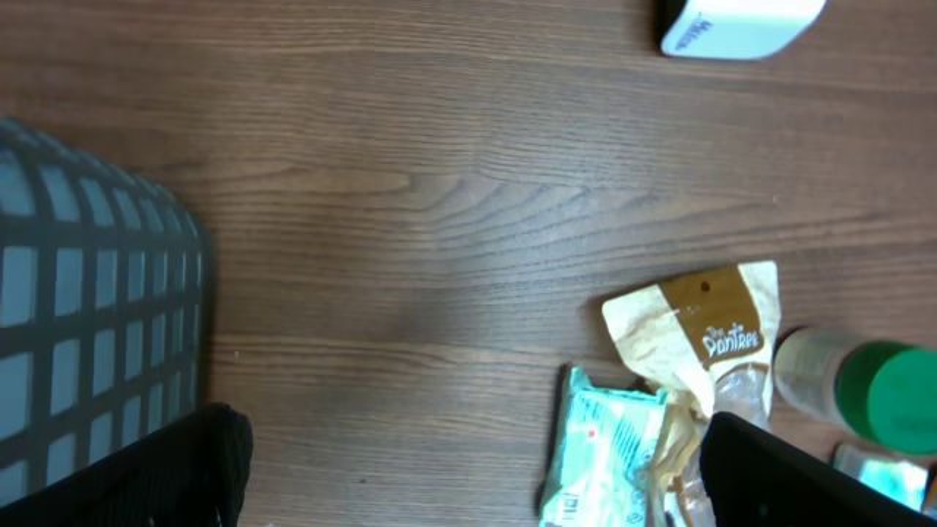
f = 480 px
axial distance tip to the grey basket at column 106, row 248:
11 centimetres
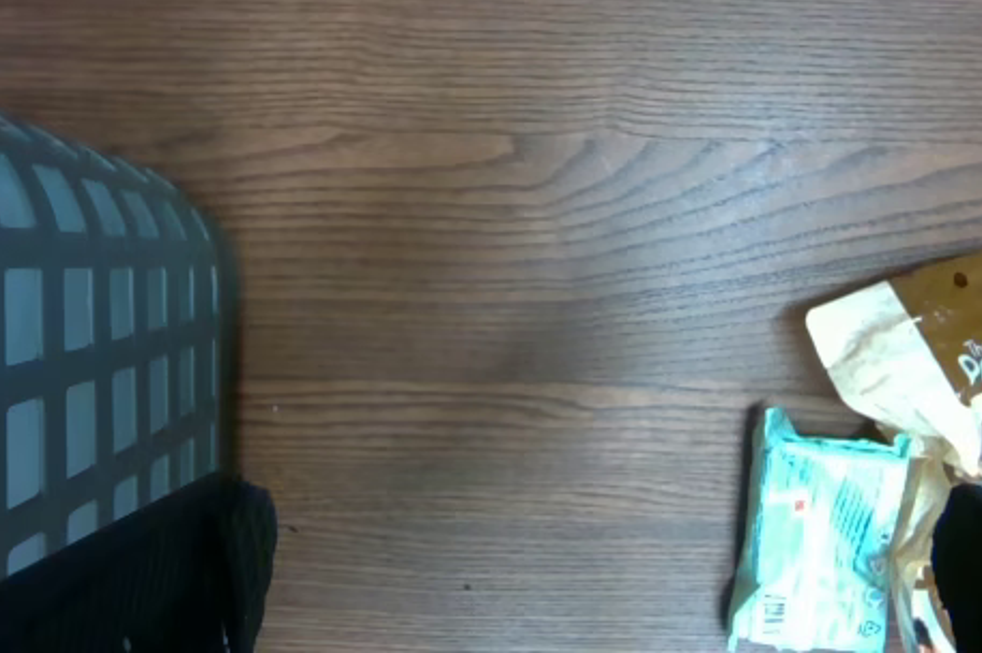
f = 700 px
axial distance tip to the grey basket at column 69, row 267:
11 centimetres
